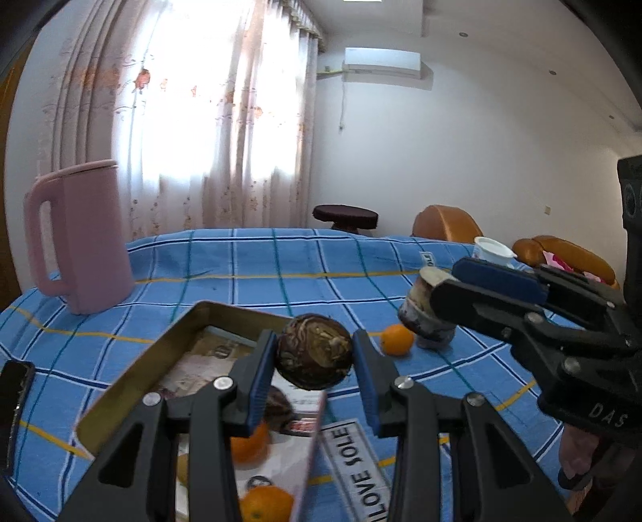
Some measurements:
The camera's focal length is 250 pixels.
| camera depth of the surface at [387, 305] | 355 millimetres |
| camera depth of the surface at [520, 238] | 1998 millimetres |
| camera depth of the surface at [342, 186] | 2474 millimetres |
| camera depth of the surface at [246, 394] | 73 millimetres |
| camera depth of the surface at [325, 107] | 2188 millimetres |
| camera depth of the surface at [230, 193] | 1351 millimetres |
